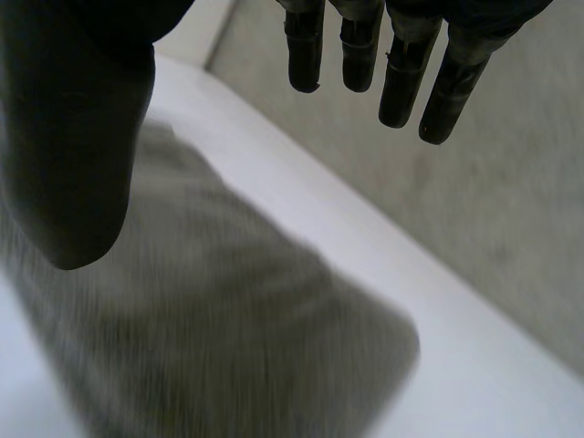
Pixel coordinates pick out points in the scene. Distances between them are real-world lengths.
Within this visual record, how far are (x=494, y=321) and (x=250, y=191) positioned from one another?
0.387 meters

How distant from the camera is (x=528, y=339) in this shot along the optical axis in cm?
52.0

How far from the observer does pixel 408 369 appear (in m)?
0.300

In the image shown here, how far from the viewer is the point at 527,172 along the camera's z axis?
0.532m

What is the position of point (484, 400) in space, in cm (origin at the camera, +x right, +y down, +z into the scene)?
(17.6, 16.6, 32.1)

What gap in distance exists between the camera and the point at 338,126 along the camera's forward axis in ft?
2.328

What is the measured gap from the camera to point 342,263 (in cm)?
40.5

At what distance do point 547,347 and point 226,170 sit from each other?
20.90 inches

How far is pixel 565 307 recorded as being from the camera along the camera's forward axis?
513 mm

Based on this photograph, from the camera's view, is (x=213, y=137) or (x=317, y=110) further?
(x=317, y=110)

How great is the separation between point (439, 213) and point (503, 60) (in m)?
0.251

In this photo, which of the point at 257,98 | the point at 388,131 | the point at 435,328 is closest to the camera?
the point at 435,328

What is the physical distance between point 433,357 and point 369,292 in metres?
0.085

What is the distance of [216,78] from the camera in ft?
2.919

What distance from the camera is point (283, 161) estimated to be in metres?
0.610

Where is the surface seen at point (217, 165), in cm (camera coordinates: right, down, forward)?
(-9.1, -6.5, 46.2)

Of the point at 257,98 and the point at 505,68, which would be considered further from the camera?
the point at 257,98

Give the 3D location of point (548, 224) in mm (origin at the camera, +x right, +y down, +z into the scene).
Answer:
(380, 12, 520)

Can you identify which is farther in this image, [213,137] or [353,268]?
[213,137]

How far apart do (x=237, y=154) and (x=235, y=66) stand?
0.428m

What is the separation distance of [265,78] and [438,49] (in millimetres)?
371

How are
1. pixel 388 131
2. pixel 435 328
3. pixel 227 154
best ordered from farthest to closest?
pixel 388 131
pixel 227 154
pixel 435 328

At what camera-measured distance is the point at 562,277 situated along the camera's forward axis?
1.682 feet
